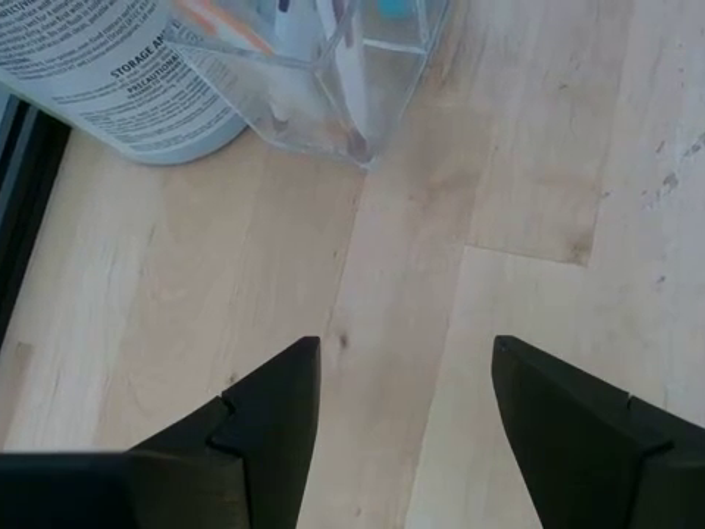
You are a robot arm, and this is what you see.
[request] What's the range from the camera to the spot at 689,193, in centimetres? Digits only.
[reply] 17
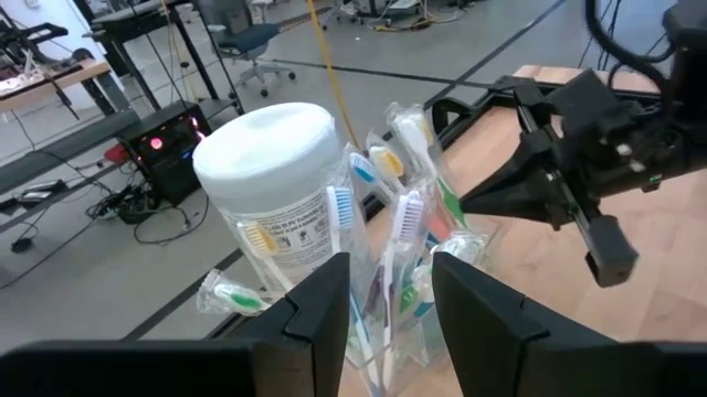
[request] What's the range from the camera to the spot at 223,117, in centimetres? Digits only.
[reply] 302
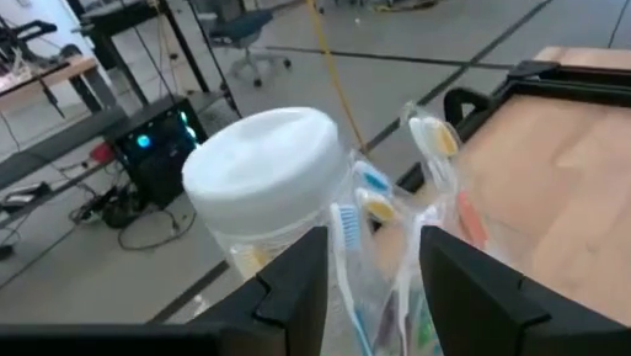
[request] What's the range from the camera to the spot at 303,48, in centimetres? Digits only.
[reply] 383
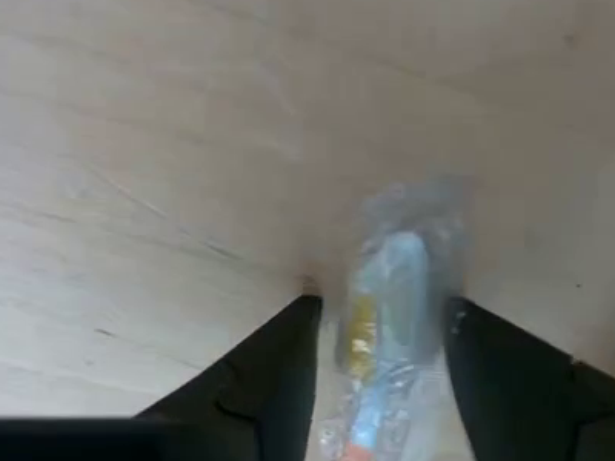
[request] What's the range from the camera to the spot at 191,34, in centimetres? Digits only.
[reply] 8
